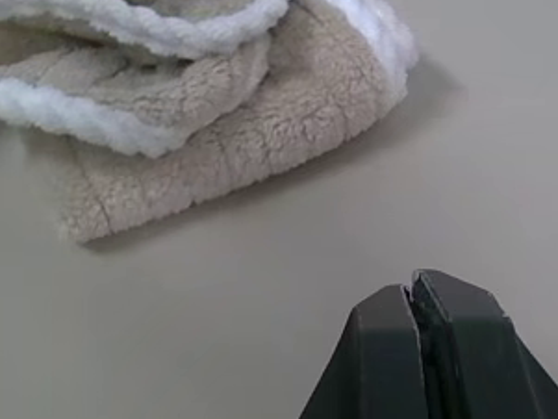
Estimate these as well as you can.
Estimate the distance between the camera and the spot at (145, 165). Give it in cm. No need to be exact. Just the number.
20
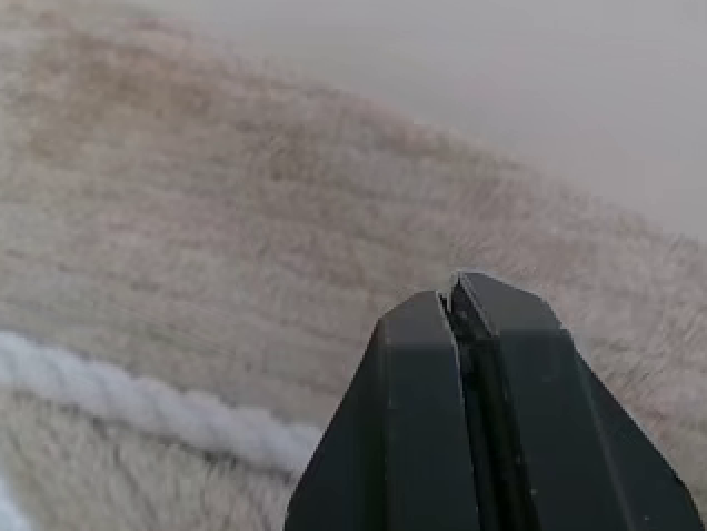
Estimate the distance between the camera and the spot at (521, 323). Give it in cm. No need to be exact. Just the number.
8
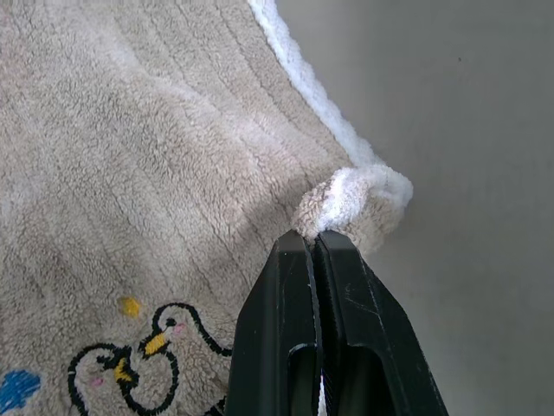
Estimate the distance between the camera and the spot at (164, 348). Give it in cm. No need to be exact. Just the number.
10
